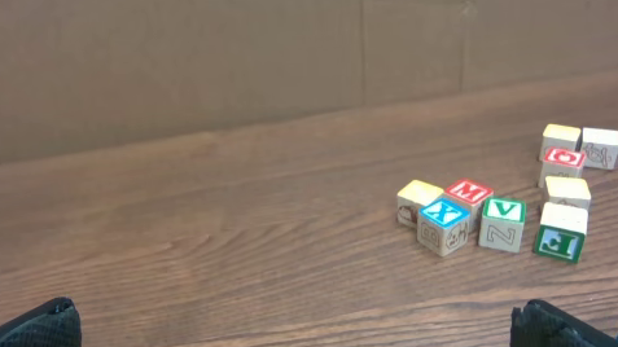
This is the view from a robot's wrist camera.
[request] From the camera, how far is the spot at pixel (x=446, y=232)? Measure in centimeters. A rough figure will do.
[reply] 33 cm.
[request] Calculate the distance from the spot at pixel (x=446, y=232) to the cardboard wall seen at (x=136, y=44). Measure in centimeters. A rough figure will do.
[reply] 46 cm.
[request] Give me the range from the camera to the cardboard wall seen at (x=136, y=44). Measure in centimeters. A rough figure will do.
[reply] 55 cm.
[request] What distance is the spot at pixel (x=150, y=325) from the camera at? Measure in centimeters. A rough figure will do.
[reply] 31 cm.
[request] The spot at pixel (x=165, y=20) is how far from the camera? Measure in centimeters. A rough figure will do.
[reply] 54 cm.
[request] depth from camera for the spot at pixel (x=200, y=325)
Measure in centimeters. A rough figure will do.
[reply] 31 cm.
[request] Compute the norm of the vector from the spot at pixel (x=555, y=220) to the spot at pixel (x=450, y=140). Measure in centimeters. A rough figure will do.
[reply] 20 cm.
[request] Range to the spot at pixel (x=555, y=220)? Measure in centimeters. A rough figure will do.
[reply] 32 cm.
